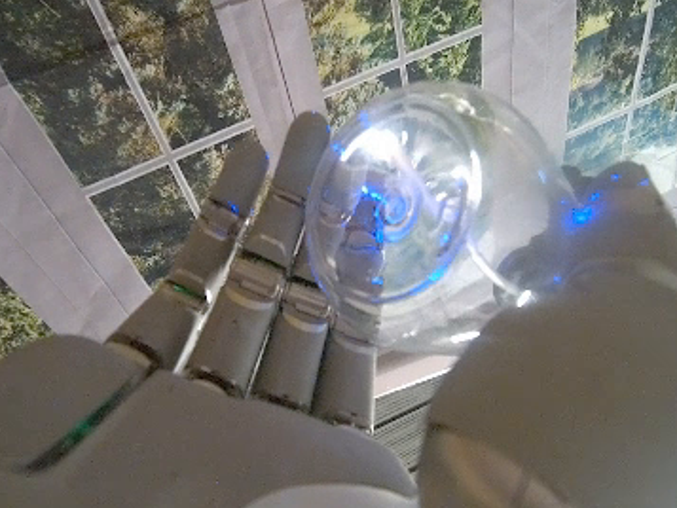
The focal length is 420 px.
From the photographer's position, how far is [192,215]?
23.54 inches

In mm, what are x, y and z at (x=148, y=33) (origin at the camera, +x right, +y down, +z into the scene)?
(-210, -223, 483)

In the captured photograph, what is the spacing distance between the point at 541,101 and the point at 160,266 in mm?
631

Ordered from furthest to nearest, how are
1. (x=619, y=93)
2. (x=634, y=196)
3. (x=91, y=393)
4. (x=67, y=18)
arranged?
(x=619, y=93)
(x=67, y=18)
(x=634, y=196)
(x=91, y=393)

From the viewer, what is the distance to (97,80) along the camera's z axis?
0.48 meters

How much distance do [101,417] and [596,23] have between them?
80.7cm

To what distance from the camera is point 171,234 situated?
600mm

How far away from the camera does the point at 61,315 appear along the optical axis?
0.60m

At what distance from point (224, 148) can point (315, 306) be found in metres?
0.49

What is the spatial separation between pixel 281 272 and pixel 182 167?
1.628 feet

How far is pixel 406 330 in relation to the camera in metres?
0.12

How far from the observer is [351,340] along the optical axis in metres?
0.12

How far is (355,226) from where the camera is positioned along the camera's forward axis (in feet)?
0.39

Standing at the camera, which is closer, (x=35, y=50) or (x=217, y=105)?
(x=35, y=50)

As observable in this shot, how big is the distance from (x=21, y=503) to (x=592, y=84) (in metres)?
0.85

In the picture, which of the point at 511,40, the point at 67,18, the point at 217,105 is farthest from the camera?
the point at 511,40

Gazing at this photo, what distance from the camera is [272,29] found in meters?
0.53

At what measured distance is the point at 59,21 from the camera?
45.1 cm

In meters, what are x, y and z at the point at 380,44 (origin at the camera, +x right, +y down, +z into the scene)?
(0.052, -0.247, 0.579)

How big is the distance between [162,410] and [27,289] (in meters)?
0.64

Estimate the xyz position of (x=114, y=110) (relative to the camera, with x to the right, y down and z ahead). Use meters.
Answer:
(-0.265, -0.154, 0.505)

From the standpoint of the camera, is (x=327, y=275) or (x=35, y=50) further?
(x=35, y=50)

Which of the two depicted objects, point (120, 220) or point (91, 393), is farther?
point (120, 220)
